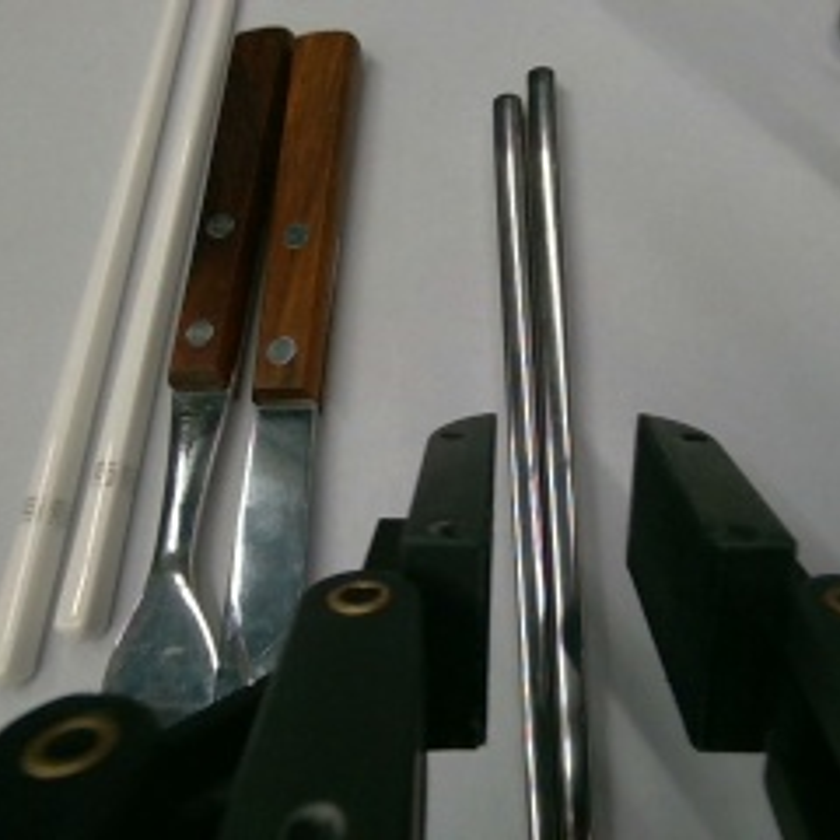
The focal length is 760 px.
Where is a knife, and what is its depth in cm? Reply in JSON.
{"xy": [271, 554], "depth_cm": 14.0}
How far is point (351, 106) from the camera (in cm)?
17.9
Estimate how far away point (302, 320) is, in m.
0.152
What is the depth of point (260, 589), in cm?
13.7
